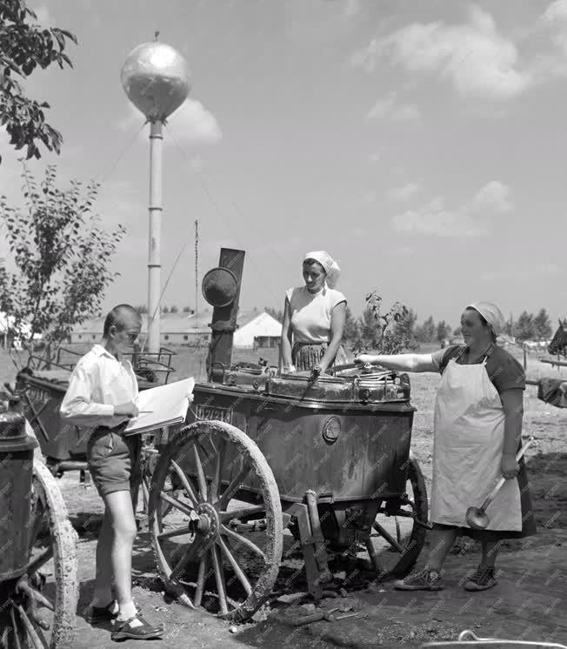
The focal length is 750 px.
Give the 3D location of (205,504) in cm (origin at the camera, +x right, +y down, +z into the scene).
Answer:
(-45, 105, 437)

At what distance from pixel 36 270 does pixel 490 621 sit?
857 cm

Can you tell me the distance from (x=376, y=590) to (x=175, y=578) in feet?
4.00

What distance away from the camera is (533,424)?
13.6m

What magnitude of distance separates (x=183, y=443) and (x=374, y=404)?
3.86 ft

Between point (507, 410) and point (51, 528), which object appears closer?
point (51, 528)

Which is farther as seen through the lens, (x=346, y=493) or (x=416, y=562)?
(x=416, y=562)

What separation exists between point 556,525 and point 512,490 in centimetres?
233

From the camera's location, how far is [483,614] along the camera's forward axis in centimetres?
397

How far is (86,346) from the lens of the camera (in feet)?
112

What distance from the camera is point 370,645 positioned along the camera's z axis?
3613 millimetres

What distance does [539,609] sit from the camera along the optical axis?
406cm

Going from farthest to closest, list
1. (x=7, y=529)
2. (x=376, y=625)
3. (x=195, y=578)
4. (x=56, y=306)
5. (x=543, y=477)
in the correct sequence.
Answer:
(x=56, y=306)
(x=543, y=477)
(x=195, y=578)
(x=376, y=625)
(x=7, y=529)

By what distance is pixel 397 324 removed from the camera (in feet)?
33.2

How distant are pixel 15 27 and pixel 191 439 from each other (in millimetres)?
3449

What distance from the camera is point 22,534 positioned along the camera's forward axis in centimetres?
300

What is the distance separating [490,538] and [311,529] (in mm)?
1137

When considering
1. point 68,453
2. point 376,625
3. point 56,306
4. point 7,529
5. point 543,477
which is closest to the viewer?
point 7,529

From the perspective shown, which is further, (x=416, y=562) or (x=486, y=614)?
(x=416, y=562)

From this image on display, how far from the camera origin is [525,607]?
13.4 feet

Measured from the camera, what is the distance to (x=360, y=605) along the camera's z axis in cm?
418

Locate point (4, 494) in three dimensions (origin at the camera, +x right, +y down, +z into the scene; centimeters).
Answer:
(-108, 66, 292)

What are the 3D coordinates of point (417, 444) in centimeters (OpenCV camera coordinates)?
(195, 175, 1091)
